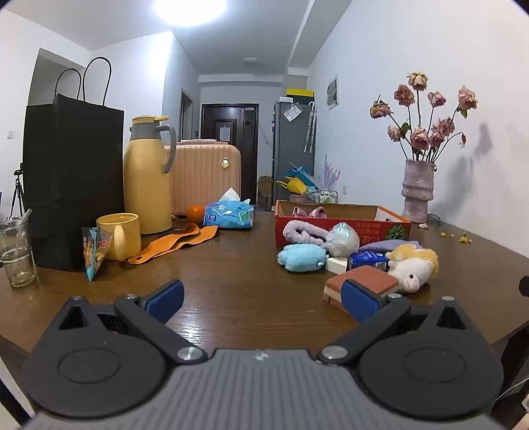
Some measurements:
The width across the tissue pack works out to 8 cm.
The yellow mug and the red cardboard box differ in depth, and the closer of them is the yellow mug.
A ruler laid along the blue plush would read about 9 cm.
Lengthwise, the tissue pack comes in at around 13 cm.
Of the tissue pack and the lilac cloth, the camera is farther from the tissue pack.
The depth at the black paper bag is 36 cm.
The distance from the camera to the yellow thermos comes out to 57 cm.
